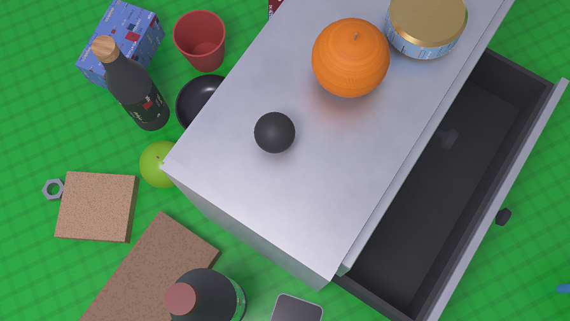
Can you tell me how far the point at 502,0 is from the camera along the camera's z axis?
58.8 cm

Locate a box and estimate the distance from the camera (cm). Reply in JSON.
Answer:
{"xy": [128, 35], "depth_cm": 82.5}

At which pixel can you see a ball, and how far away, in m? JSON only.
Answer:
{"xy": [274, 132], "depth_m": 0.502}

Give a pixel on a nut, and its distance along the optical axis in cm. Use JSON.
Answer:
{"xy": [49, 187], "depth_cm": 81.5}

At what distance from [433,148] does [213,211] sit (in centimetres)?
39.0

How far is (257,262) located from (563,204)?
492 mm

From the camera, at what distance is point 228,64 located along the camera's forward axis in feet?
2.897

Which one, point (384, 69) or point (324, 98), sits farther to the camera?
point (324, 98)

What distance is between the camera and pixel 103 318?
73.1 cm

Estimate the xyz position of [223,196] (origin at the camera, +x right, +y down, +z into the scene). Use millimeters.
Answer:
(-64, 37, 527)

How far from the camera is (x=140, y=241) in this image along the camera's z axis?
0.762m

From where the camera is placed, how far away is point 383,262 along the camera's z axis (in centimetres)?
76.4

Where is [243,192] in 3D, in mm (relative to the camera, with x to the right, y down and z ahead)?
(-43, 33, 528)

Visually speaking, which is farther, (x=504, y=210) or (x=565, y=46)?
(x=565, y=46)

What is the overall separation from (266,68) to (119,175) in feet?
1.171

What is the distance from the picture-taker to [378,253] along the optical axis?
2.520 feet

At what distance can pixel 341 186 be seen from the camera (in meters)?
0.528

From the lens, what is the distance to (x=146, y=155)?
0.770 m

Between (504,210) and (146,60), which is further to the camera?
(146,60)

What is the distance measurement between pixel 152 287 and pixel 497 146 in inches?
22.72
